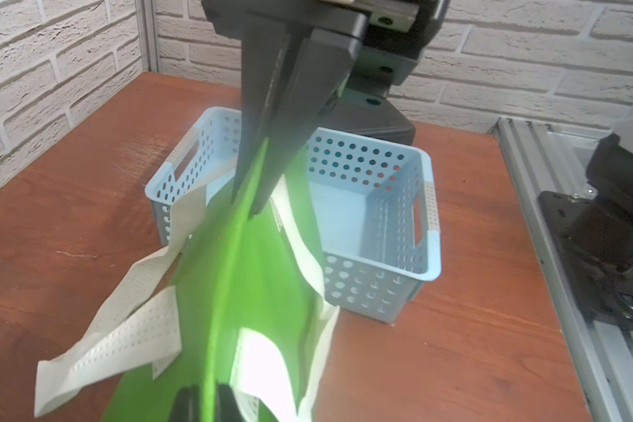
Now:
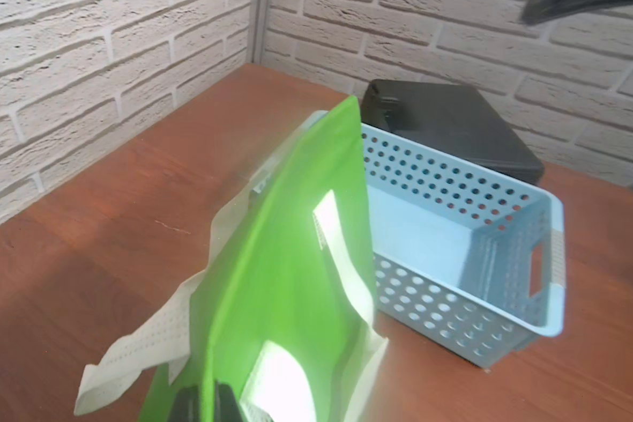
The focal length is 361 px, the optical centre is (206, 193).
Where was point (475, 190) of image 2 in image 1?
[360, 158]
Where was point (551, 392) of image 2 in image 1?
[447, 329]
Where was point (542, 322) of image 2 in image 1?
[425, 268]
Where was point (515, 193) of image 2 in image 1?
[393, 155]
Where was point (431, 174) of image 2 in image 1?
[321, 151]
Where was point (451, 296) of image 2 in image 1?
[347, 263]
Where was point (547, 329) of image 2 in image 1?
[429, 274]
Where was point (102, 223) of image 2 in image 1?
out of view
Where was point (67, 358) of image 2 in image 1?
out of view
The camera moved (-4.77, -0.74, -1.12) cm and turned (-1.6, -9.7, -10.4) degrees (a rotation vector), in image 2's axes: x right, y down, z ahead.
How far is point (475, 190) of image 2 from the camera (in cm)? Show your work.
Match in image 1: (360, 158)
Lens distortion: small
With the camera's turn undone = (360, 158) rotated by (1.6, 9.7, 10.4) degrees = (444, 181)
Shift in x = 444 - 475 = -31 px
Pixels from centre = 444 - 206 = 238 px
Depth = (focal length * move right - pixels from centre * move ahead) / shift = (361 * (-4.77) - 238 * (-1.12)) / (-31) = (-1721.97 - (-266.56)) / (-31) = -1455.41 / (-31) = 46.9 cm
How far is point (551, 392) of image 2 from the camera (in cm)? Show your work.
Match in image 1: (447, 329)
Lens distortion: small, but non-square pixels can throw off triangulation
Estimated depth ≈ 34.5 cm
